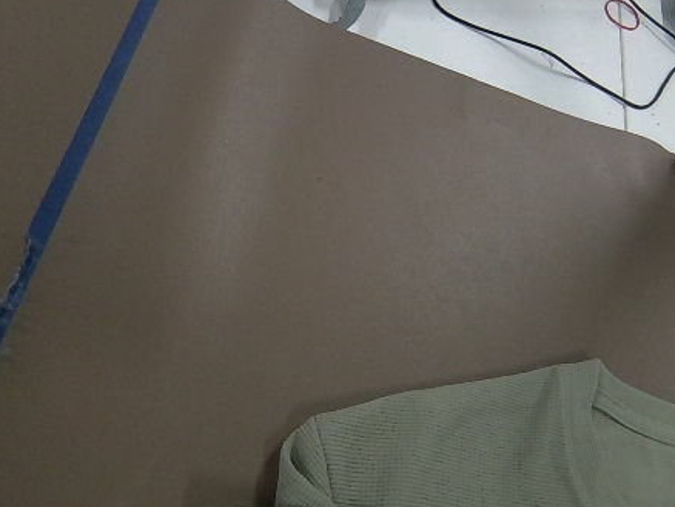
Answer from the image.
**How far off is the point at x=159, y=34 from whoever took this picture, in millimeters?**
It's roughly 401 millimeters from the lens.

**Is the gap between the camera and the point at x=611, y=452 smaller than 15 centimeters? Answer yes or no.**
no

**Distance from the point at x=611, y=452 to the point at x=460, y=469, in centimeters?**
It comes to 8.8 centimeters.

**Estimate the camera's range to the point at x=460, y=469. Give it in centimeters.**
About 34.6 centimeters from the camera.

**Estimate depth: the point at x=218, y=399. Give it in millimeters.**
It's 325 millimeters away.

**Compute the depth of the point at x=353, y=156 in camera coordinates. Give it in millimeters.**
The point at x=353, y=156 sits about 407 millimeters away.

